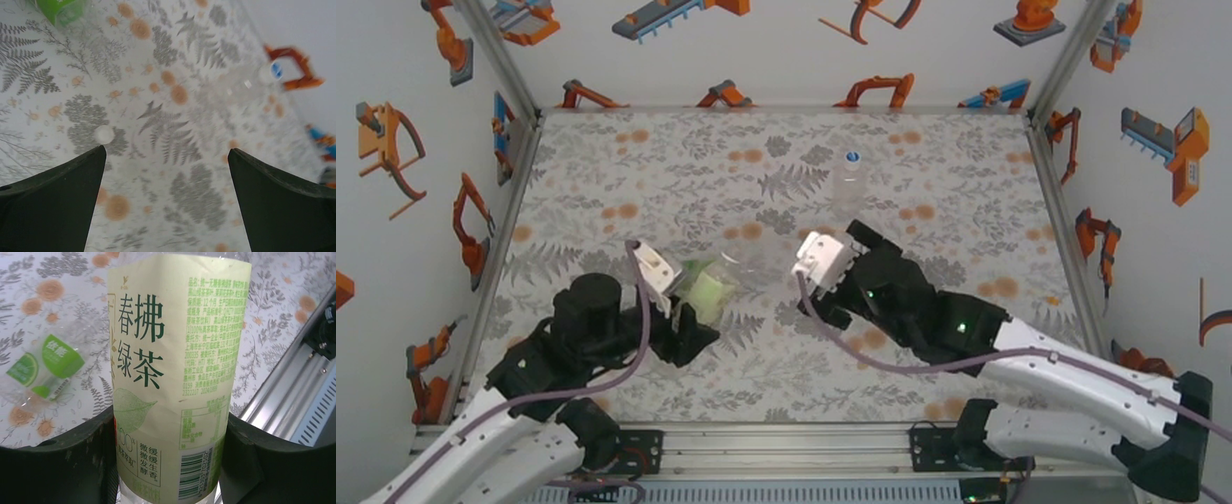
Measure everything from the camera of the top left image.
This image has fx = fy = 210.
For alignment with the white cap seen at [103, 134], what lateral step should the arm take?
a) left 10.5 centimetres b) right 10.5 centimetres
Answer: a
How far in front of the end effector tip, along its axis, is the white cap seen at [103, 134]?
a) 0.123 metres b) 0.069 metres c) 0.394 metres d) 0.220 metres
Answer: a
